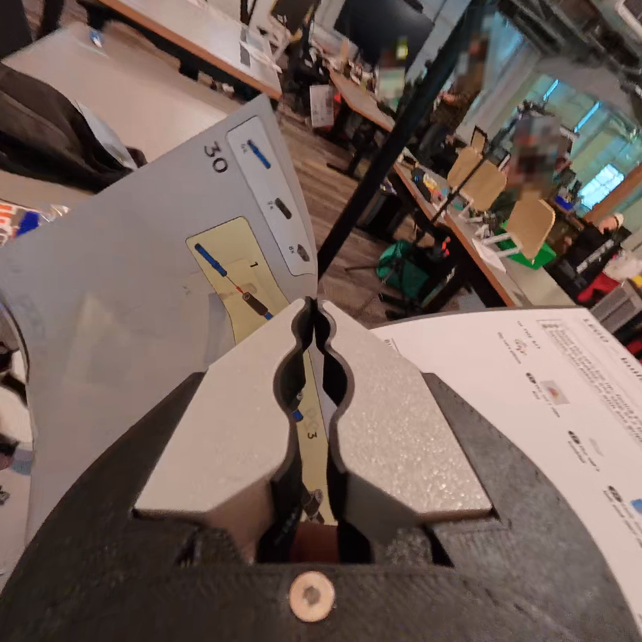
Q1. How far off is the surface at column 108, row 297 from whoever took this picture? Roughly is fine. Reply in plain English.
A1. The z-distance from the camera to the surface at column 108, row 297 is 16 cm.

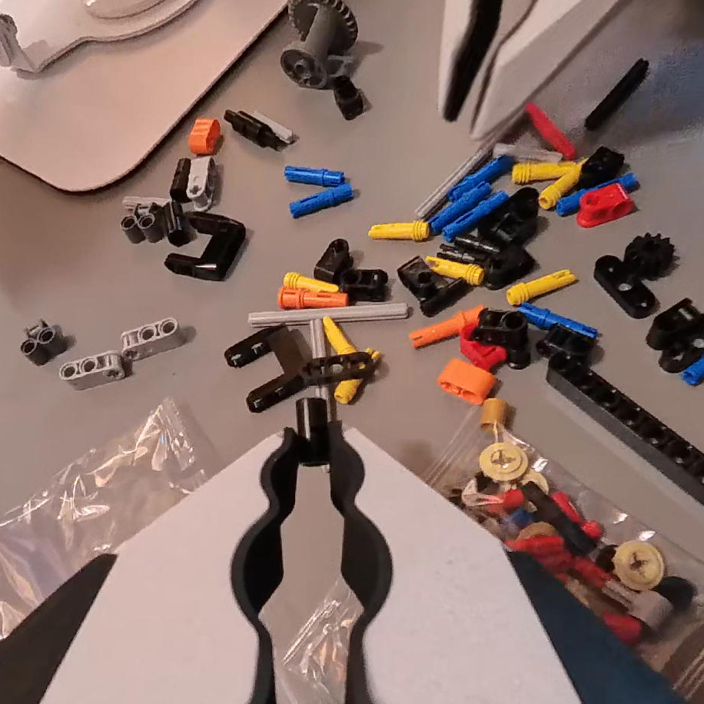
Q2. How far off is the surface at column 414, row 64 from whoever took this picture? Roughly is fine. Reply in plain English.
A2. The z-distance from the camera to the surface at column 414, row 64 is 28 cm.

